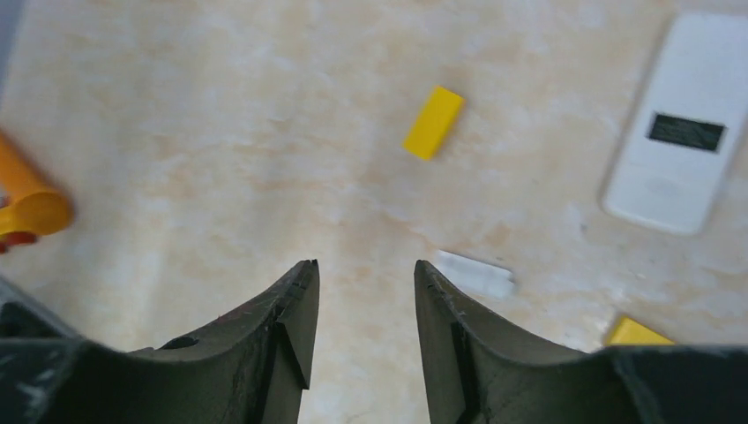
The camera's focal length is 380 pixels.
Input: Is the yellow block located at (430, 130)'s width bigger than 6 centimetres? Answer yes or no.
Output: No
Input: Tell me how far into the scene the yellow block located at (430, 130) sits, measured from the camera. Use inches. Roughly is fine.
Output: Around 11 inches.
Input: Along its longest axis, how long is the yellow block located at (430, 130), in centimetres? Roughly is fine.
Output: Best guess, 5 centimetres.
